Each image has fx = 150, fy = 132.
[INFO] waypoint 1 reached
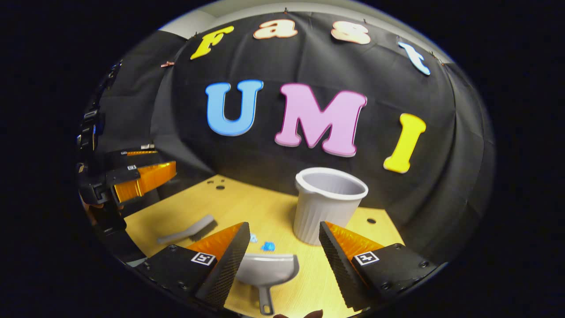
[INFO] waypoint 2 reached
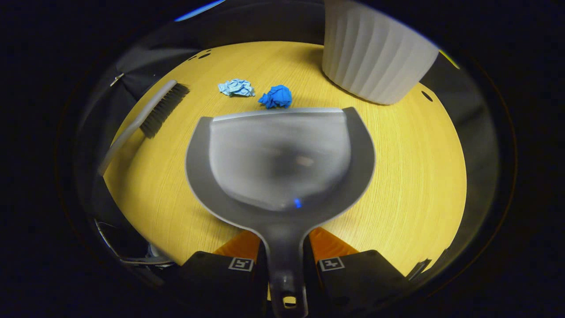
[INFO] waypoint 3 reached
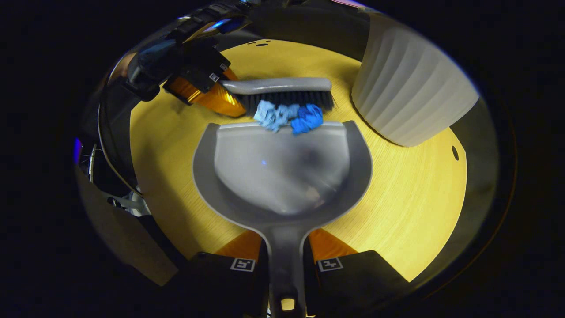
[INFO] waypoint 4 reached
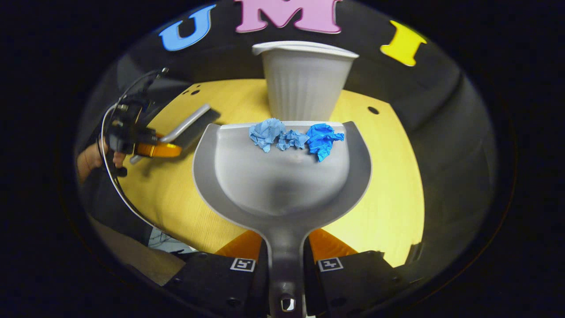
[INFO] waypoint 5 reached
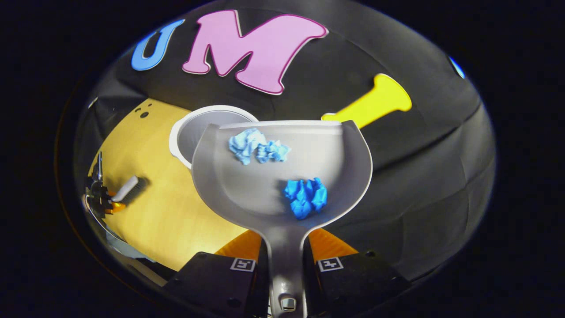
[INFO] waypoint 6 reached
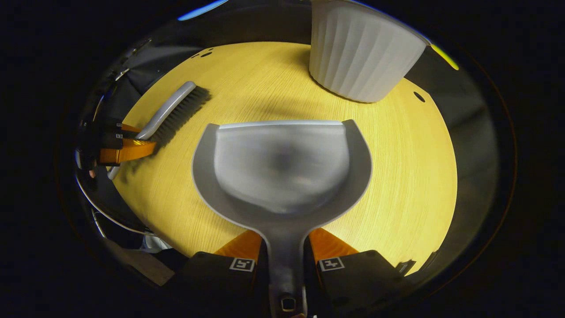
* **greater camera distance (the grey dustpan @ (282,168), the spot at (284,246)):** The grey dustpan @ (282,168).
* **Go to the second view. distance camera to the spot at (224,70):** 0.255 m.
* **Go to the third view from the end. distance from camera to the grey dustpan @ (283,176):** 0.177 m.
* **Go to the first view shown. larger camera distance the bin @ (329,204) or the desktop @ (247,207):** The desktop.
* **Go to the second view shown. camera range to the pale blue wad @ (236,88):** 0.199 m.
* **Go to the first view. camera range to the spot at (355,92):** 0.421 m.
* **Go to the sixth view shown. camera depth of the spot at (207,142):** 0.162 m.
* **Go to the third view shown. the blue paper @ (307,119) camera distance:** 0.176 m.
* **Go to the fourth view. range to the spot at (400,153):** 0.298 m.
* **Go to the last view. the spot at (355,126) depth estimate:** 0.160 m.
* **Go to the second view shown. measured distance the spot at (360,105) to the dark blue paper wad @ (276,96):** 0.153 m.
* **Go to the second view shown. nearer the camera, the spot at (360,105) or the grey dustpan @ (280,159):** The grey dustpan @ (280,159).
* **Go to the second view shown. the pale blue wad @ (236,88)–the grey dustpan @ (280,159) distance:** 0.160 m.
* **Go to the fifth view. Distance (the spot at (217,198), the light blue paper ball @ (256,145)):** 0.087 m.
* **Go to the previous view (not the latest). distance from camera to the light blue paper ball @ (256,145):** 0.178 m.
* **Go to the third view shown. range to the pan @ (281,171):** 0.179 m.
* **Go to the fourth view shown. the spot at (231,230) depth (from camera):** 0.218 m.
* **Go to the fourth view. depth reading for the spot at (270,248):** 0.091 m.
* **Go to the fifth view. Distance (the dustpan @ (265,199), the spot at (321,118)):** 0.358 m.
